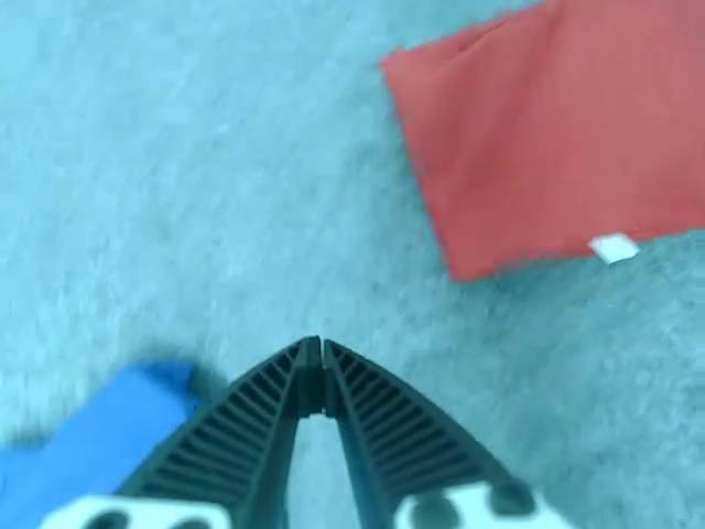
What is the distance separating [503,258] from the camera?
262 millimetres

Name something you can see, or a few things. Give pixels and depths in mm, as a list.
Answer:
- blue shirt (83, 441): 271 mm

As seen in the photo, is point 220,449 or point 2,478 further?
point 2,478

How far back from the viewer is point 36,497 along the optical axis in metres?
0.272

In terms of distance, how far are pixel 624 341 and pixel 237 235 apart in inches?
9.18

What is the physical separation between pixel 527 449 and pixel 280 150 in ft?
0.749

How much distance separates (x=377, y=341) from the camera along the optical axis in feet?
0.963

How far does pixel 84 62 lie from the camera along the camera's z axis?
0.336 m

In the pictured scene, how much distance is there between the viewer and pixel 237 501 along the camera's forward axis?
77 mm

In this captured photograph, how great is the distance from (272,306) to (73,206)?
0.149m

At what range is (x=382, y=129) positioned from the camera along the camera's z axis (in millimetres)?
307

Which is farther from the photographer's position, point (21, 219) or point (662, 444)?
point (21, 219)

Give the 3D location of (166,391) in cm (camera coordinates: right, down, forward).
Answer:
(-9.9, 6.8, 26.9)

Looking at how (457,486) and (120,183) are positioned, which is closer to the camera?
(457,486)

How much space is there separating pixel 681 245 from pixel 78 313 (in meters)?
0.362

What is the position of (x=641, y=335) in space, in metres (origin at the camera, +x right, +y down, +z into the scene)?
(0.161, 0.039, 0.277)

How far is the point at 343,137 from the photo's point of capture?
0.309m

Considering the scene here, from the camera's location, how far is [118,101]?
0.330m
